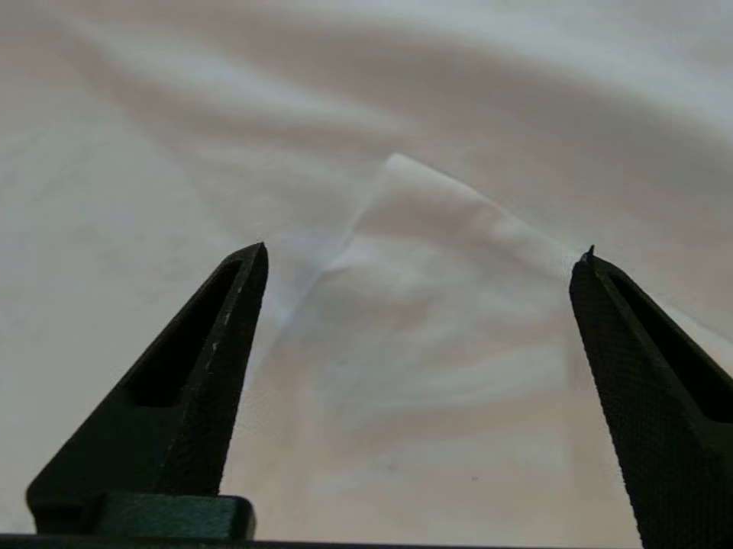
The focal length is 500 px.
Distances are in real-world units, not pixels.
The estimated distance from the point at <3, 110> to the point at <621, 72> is 17.1 centimeters.
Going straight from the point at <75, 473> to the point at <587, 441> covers 13.0 centimeters.
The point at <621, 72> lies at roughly 13.0 centimeters from the camera.
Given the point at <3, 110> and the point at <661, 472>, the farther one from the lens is the point at <3, 110>.
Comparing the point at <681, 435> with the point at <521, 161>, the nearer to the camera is the point at <681, 435>.
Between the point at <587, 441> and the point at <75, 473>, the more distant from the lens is the point at <587, 441>.
